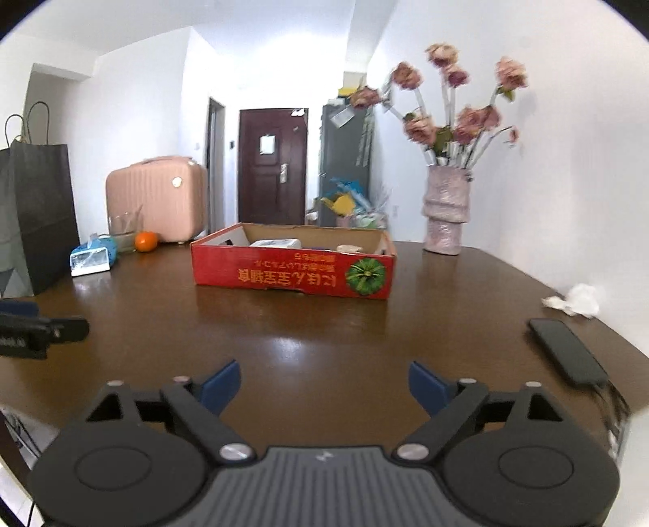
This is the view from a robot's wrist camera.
How much farther from the camera is the point at (497,203) than the point at (551,175)? Roughly is fine. ~0.3 meters
Report the depth value at the point at (286,166). Roughly is fine. ~4.7 meters
Depth check: which is nearer the camera, the point at (238,148) or the point at (144,64)? the point at (144,64)
